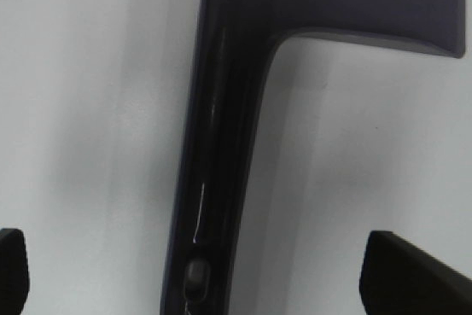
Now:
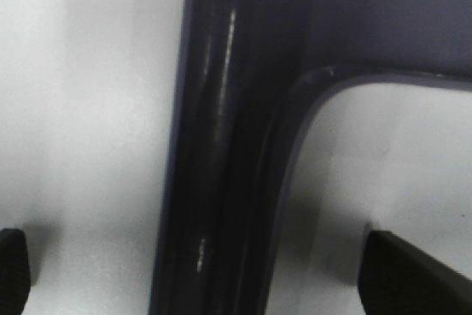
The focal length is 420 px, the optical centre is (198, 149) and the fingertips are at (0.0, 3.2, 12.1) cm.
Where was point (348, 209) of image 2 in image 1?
[303, 126]
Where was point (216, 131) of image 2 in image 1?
[218, 69]
